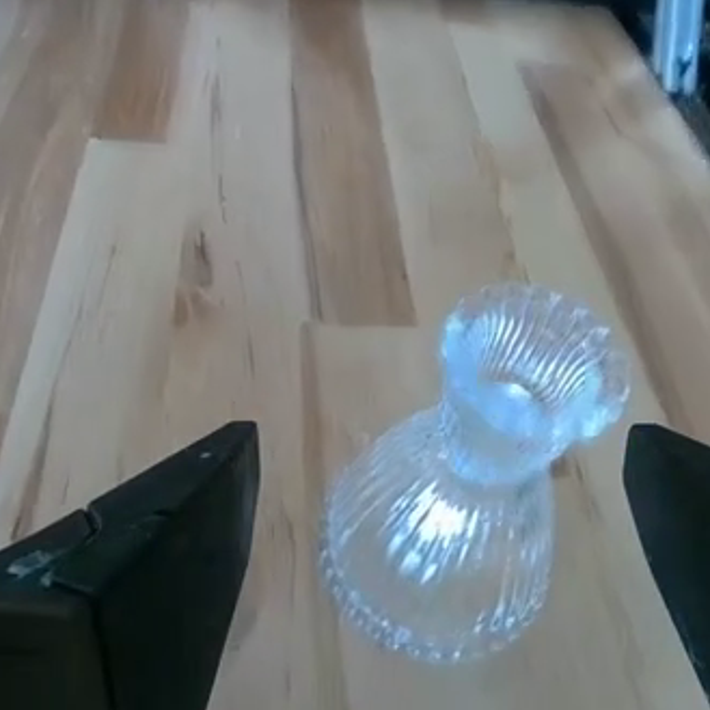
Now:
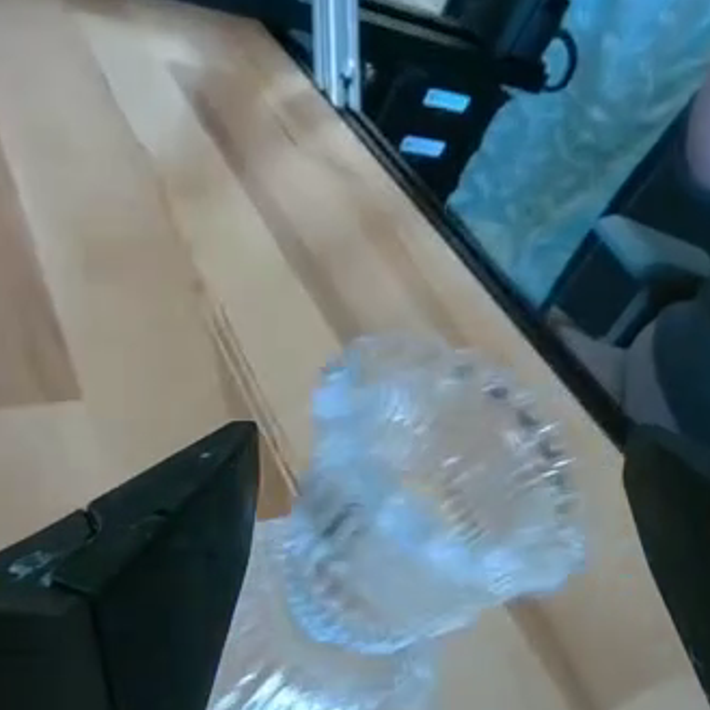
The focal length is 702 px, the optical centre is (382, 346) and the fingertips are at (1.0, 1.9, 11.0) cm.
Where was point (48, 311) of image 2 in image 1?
[401, 264]
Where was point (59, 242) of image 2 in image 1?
[414, 215]
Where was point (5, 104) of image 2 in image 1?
[390, 109]
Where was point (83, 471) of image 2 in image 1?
[409, 379]
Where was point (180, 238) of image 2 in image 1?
[502, 215]
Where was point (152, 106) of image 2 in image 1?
[499, 105]
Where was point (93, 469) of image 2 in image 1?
[416, 378]
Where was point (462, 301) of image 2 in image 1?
out of view
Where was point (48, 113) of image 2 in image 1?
[419, 116]
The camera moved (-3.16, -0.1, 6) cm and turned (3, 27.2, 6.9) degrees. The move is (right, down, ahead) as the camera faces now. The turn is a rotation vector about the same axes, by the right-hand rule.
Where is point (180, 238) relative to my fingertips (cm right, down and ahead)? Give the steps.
In image 1: (502, 215)
Lens distortion: small
Without the rotation = (502, 215) rotated by (-3, -27.2, -6.9) degrees = (147, 256)
Shift in x = 147 − 180 = -33 px
Pixels from centre = 147 − 382 = -235 px
Depth = (focal length × move right − pixels from centre × move ahead) ÷ shift = (702 × (-3.16) − (-235) × 6) ÷ (-33) = (-2218.32 − (-1410)) ÷ (-33) = -808.32 ÷ (-33) = 24.5 cm
Right of the camera = (x − centre x) × depth ÷ focal length = (180 − 382) × 24.5 ÷ 702 = -7.0 cm
Down from the camera = (y − centre y) × depth ÷ focal length = (238 − 346) × 24.5 ÷ 702 = -3.8 cm
From the fingertips = (right, down, depth) − fingertips = (-7.0, -3.8, 24.5) − (1.0, 1.9, 11.0) = (-8.0, -5.7, 13.5) cm
Between the fingers? no
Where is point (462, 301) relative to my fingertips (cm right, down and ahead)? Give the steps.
In image 1: out of view, so can't triangulate
Depth by eye ≈ 30.0 cm
Right of the camera = (x − centre x) × depth ÷ focal length = (462 − 382) × 30.0 ÷ 702 = 3.4 cm
Down from the camera = (y − centre y) × depth ÷ focal length = (301 − 346) × 30.0 ÷ 702 = -1.9 cm
From the fingertips = (right, down, depth) − fingertips = (3.4, -1.9, 30.0) − (1.0, 1.9, 11.0) = (2.4, -3.8, 19.0) cm
Between the fingers? no
